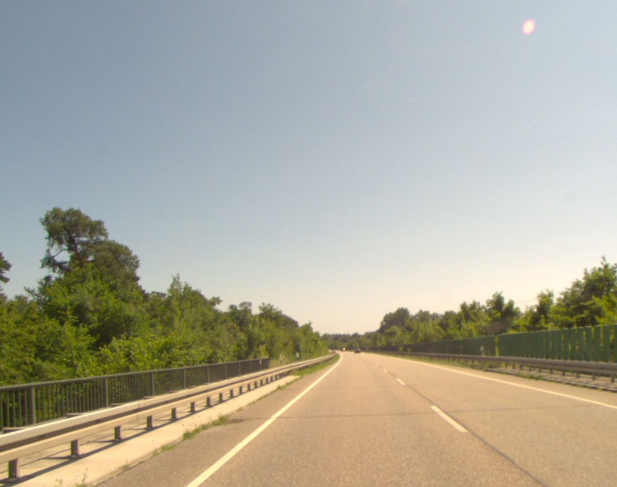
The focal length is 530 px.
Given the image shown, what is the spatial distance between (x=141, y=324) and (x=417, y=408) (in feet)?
124

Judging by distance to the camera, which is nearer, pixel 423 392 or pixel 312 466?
pixel 312 466

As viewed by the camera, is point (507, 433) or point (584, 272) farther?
point (584, 272)

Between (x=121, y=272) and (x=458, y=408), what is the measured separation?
47372mm

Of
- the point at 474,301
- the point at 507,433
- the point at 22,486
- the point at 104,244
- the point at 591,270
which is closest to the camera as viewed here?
the point at 22,486

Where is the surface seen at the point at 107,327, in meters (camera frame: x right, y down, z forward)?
(-16.49, 7.14, 45.16)

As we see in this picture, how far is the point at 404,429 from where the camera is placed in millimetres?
9771

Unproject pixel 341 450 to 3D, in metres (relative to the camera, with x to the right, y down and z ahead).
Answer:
(0.53, 3.31, 8.09)

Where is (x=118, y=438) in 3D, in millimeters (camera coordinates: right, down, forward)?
(-3450, 3550, 9493)

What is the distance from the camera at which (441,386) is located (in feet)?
63.5

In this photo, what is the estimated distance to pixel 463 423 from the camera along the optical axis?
32.8ft

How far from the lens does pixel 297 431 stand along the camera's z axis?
33.7 feet

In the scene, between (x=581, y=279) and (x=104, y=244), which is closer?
(x=581, y=279)

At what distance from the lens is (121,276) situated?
178 feet

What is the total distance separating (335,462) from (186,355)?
1758 centimetres

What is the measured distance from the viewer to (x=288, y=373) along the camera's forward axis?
94.4ft

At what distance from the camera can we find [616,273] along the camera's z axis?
3489cm

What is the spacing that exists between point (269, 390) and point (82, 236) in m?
39.7

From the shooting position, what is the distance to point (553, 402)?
12.7 meters

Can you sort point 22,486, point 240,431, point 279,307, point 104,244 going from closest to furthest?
1. point 22,486
2. point 240,431
3. point 279,307
4. point 104,244

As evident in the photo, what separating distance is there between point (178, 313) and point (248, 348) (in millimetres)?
13396

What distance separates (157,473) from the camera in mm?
7148

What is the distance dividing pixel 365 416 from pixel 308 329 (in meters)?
63.7
